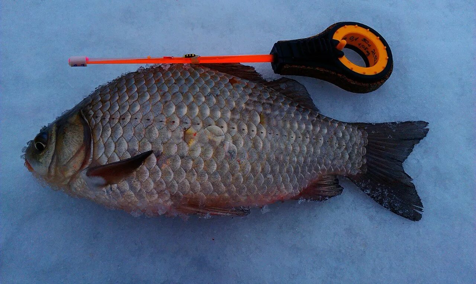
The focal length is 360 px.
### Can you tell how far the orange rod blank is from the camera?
Roughly 28.4 centimeters from the viewpoint.

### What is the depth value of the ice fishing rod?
Maybe 28.5 centimeters.

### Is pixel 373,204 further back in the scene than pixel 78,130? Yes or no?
Yes.

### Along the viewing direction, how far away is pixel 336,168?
Approximately 27.8 centimeters.

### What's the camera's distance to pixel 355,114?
Estimated at 31.5 centimeters.

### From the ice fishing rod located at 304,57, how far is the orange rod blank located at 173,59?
I get 10.2 centimeters.

